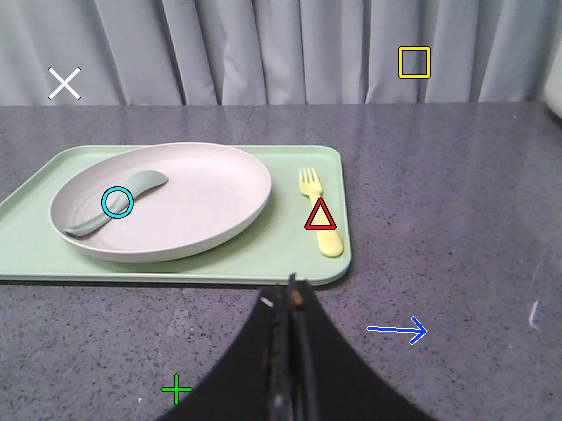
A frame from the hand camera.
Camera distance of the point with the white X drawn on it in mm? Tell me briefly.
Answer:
778 mm or so.
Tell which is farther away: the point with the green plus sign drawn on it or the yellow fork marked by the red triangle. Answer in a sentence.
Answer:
The yellow fork marked by the red triangle is deeper.
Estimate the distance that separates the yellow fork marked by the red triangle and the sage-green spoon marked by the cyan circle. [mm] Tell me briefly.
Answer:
~221 mm
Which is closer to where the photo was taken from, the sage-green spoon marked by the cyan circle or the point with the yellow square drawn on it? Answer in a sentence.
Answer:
I'd say the sage-green spoon marked by the cyan circle.
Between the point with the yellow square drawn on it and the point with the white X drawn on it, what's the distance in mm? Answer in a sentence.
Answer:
It comes to 608 mm.
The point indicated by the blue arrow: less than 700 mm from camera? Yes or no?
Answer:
yes
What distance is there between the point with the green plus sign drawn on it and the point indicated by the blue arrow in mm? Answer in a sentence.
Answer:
I get 179 mm.
